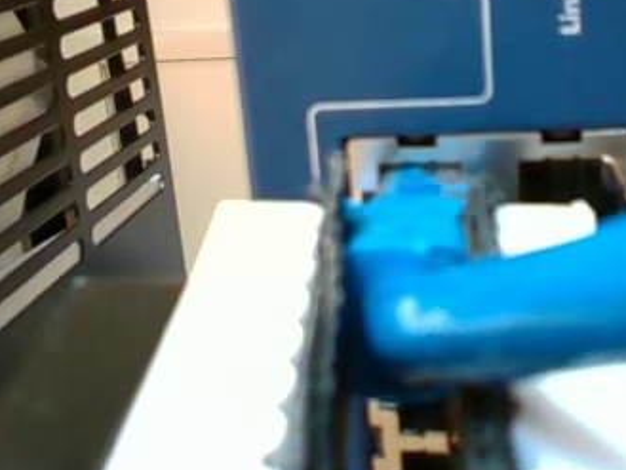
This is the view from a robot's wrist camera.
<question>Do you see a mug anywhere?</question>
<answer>No</answer>
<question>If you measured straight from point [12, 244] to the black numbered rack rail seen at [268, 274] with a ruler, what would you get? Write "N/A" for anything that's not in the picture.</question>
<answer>N/A</answer>
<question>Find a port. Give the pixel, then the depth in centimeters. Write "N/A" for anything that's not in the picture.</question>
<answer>[472, 160], 10.2 centimeters</answer>
